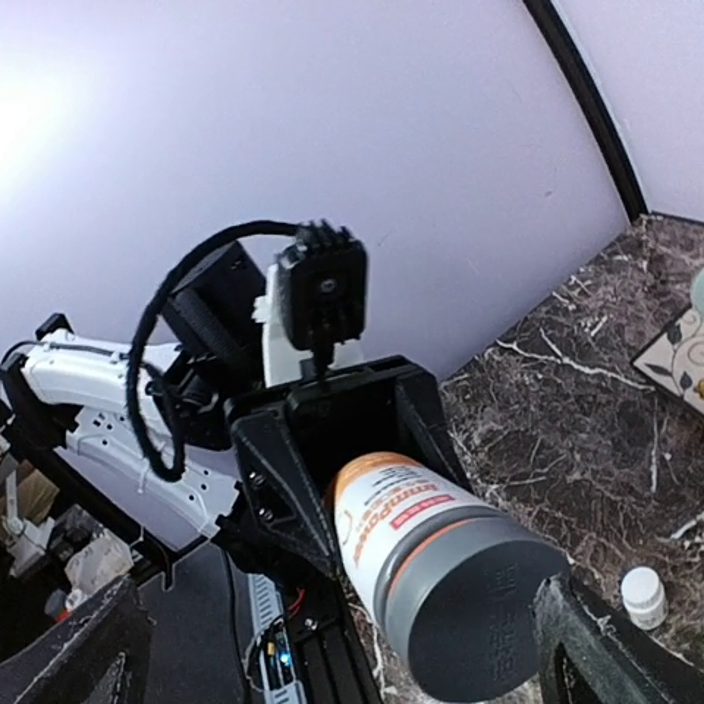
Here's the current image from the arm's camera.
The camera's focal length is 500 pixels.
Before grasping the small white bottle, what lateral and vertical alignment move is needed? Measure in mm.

214 mm to the right; 188 mm down.

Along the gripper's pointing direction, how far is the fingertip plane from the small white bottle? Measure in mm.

124 mm.

